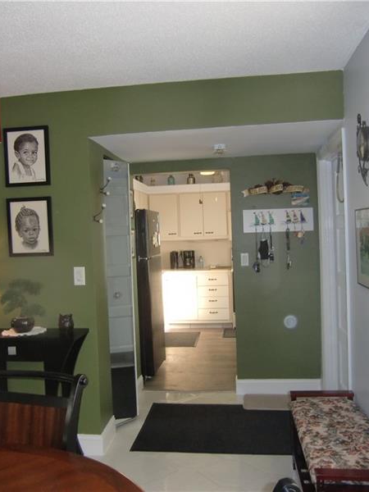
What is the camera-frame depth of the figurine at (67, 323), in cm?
303.1
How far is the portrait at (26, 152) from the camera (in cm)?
304.7
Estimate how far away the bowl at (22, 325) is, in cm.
303.1
